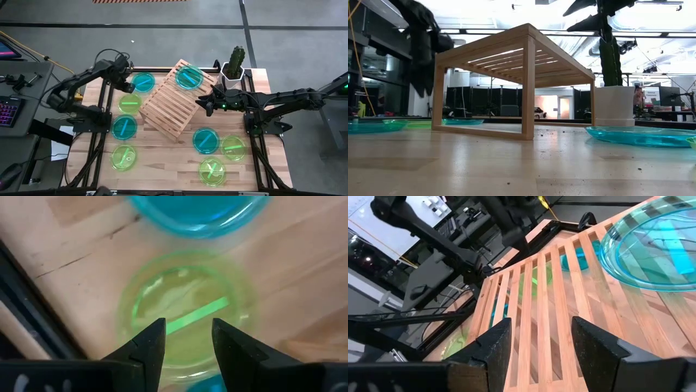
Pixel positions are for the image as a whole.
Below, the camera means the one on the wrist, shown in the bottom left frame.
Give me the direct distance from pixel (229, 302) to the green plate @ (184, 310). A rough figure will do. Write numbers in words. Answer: five centimetres
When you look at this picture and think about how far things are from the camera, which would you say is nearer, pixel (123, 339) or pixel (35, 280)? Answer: pixel (35, 280)
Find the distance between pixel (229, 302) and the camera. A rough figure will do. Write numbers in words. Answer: twenty centimetres
